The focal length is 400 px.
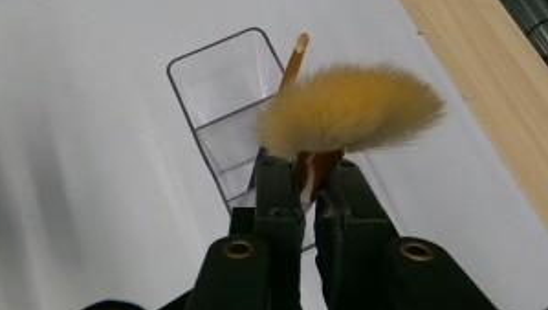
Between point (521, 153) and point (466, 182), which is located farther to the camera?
point (521, 153)

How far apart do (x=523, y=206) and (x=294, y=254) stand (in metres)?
0.294

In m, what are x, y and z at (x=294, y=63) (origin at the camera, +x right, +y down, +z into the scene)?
(0.010, -0.047, 0.205)

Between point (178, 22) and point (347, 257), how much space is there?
1.064ft

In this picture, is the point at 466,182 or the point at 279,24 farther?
the point at 279,24

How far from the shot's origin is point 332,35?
34.8 centimetres

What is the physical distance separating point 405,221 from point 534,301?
0.337 feet

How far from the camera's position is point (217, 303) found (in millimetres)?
59

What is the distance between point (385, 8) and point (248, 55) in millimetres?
170

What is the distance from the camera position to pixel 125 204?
1.002 ft

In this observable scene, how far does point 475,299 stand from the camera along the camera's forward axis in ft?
0.195

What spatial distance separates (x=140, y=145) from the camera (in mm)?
319

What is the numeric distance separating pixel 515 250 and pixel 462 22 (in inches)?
8.36

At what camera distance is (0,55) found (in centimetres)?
34.5

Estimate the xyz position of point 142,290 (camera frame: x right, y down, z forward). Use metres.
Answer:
(-0.097, 0.099, 0.286)

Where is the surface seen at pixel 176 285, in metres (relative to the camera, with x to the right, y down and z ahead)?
(-0.071, 0.095, 0.287)

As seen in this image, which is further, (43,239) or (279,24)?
(279,24)

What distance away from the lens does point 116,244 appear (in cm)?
29.6

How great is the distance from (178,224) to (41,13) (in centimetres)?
23.8

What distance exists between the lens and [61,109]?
330 millimetres

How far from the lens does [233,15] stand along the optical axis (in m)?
0.355
